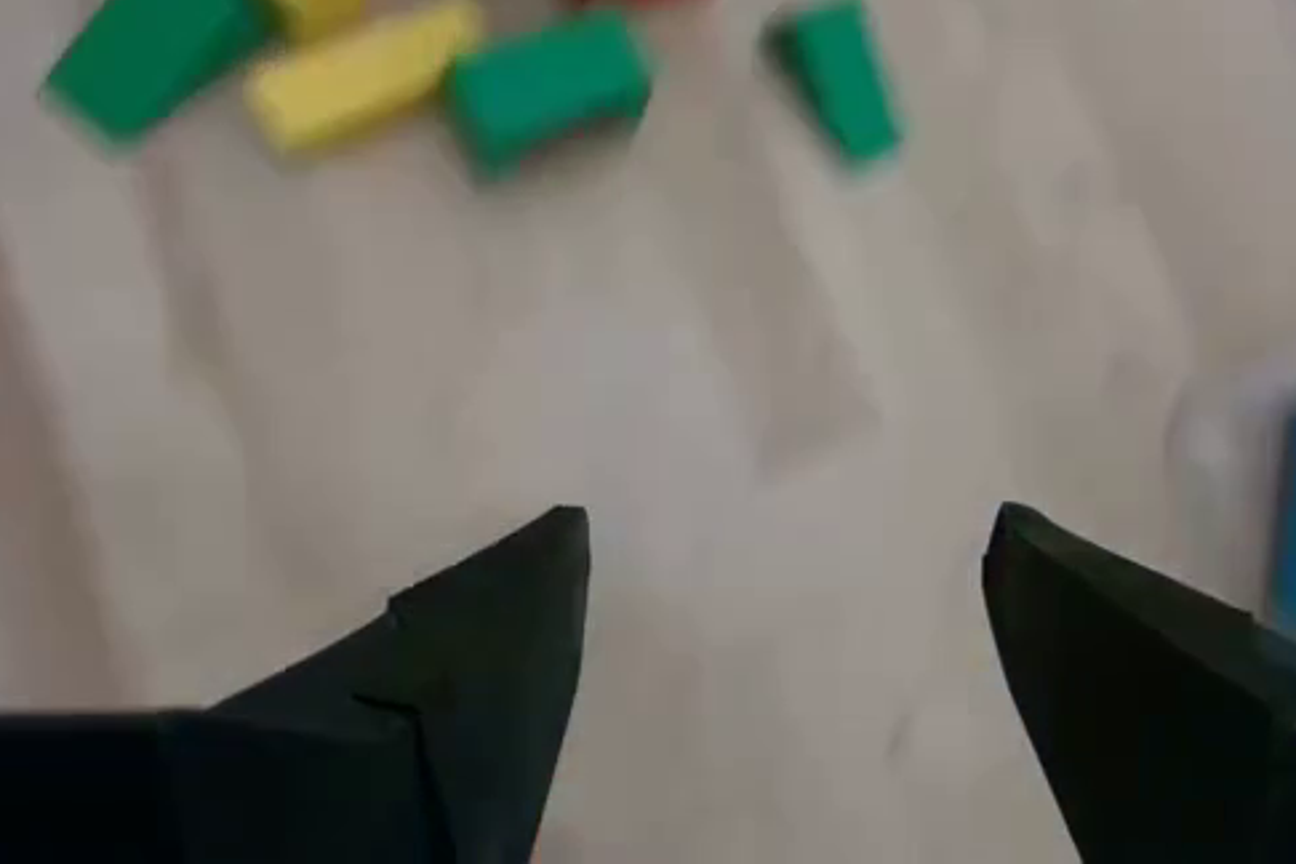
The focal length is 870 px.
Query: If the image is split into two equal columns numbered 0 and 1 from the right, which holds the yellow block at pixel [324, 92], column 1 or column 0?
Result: Column 1.
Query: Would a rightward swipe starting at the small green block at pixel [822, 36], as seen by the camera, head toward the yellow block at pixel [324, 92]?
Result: No.
